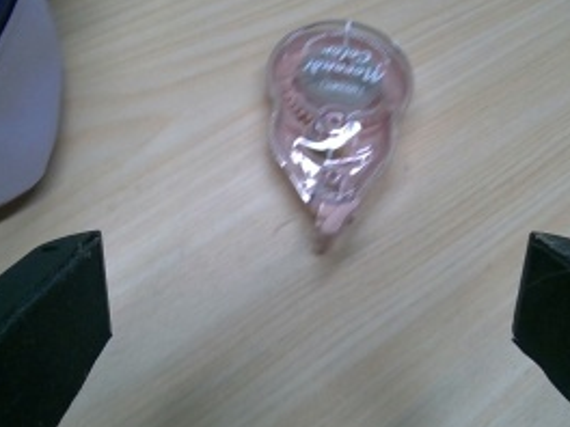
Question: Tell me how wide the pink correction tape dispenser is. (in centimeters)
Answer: approx. 4.0 cm

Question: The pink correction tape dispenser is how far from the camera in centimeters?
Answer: approx. 16.4 cm

